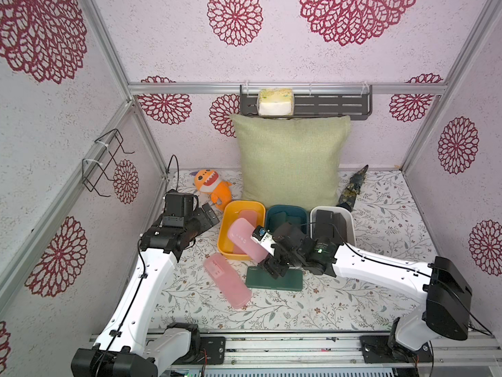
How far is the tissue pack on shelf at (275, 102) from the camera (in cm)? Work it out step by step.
True span ≈ 10.8 cm
Opposite edges: (275, 87), (275, 116)
Apparent span = 116 - 87 = 29 px
Focal length ≈ 250 px
Distance = focal length · true span / apparent span = 250 · 10.8 / 29 = 93.1 cm
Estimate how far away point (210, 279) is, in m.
0.889
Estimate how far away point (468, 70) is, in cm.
87.4
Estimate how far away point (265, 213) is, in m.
1.002
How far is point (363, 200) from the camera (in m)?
1.125
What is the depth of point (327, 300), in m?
0.854
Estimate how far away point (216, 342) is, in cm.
76.8
